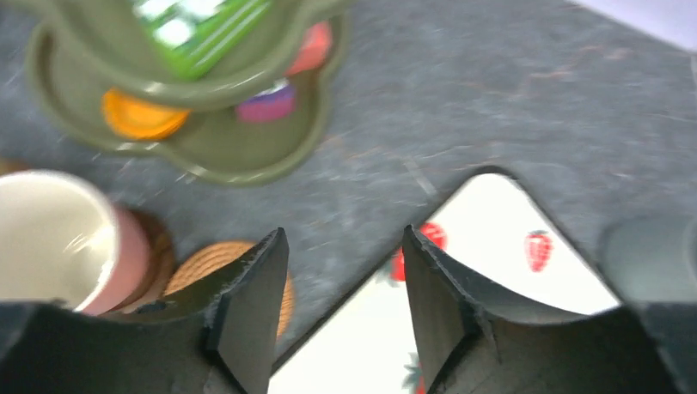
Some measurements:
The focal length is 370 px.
Prompt: Estimate the true distance between the point at (384, 201) and the point at (412, 102). Measure in mm. Leave out the unit.
Response: 113

Prompt: Is the point at (245, 300) in excess of 150 mm from the lens? Answer yes or no.
Response: no

Prompt: What is the depth value of the point at (276, 318) (mm)? Leave out the unit.
Response: 120

